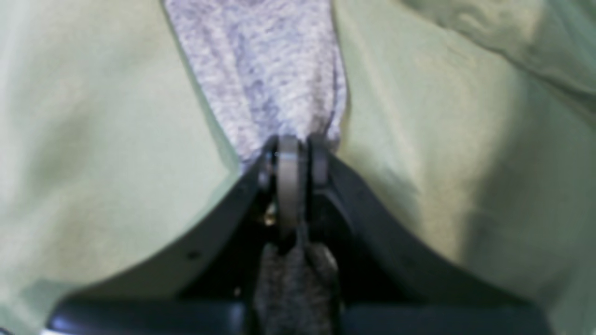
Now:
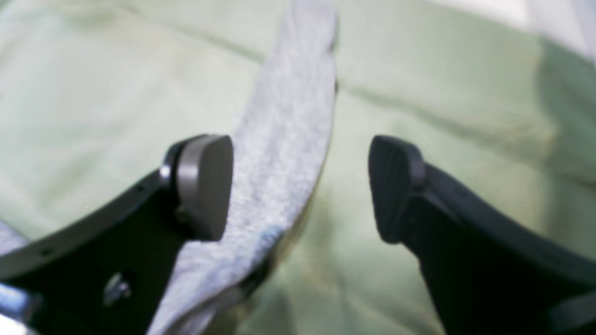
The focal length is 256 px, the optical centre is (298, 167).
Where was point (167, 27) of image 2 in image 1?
out of view
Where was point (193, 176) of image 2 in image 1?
moved
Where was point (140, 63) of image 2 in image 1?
out of view
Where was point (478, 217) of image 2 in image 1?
on the gripper
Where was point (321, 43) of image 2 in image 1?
out of view
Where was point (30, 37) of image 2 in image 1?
out of view
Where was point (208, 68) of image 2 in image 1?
out of view
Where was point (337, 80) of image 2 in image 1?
out of view
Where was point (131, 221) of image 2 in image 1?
on the gripper
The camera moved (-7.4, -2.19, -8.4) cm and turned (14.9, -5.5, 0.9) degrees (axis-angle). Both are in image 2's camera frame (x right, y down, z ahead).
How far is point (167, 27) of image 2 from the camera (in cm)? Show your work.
Match in image 1: out of view, so can't triangulate
Depth ≈ 29.7 cm
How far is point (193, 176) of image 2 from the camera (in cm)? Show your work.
Match in image 1: it moved, so can't triangulate
Depth ≈ 7.3 cm
